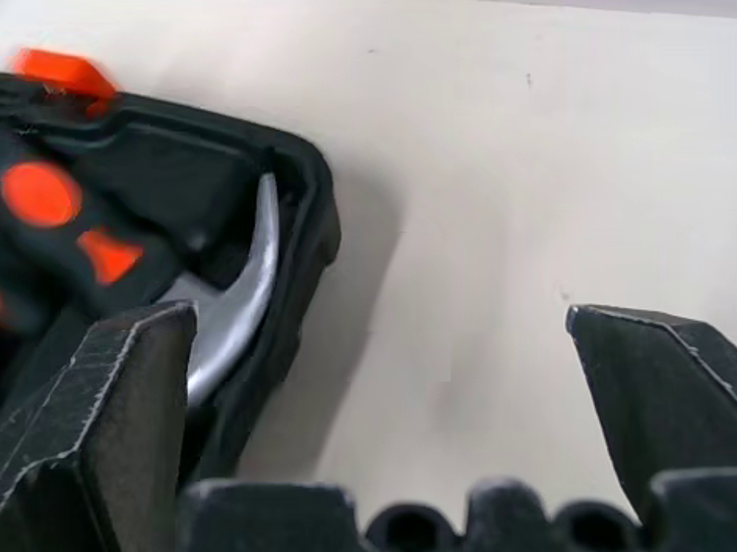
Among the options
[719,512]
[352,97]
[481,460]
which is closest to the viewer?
[719,512]

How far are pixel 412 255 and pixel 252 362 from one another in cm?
6.4

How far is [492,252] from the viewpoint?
201mm

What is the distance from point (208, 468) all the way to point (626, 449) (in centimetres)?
11.3

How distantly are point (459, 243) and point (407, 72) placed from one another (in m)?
0.087

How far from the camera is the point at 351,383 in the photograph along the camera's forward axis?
183 mm

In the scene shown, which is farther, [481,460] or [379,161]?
[379,161]

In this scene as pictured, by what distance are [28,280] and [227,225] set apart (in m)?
0.073

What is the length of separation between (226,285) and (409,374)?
0.066 metres

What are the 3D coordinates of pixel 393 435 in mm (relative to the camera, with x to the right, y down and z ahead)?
(7, 45, 173)

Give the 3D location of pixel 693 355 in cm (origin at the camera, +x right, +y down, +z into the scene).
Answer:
(3.7, 0.9, 7.1)

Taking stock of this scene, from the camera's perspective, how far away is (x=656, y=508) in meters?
0.054

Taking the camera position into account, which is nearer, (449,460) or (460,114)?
(449,460)

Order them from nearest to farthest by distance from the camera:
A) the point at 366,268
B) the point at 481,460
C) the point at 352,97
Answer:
the point at 481,460 → the point at 366,268 → the point at 352,97

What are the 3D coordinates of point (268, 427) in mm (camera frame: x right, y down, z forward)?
(-30, 45, 180)

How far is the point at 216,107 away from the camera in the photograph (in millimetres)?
262

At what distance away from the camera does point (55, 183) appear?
22.7cm

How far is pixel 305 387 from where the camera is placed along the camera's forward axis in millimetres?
185

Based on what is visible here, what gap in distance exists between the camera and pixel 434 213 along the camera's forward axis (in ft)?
0.697

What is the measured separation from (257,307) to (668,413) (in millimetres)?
129

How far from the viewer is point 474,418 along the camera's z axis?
0.172 metres

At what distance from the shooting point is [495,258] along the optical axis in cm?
19.9

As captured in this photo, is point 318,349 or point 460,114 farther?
point 460,114
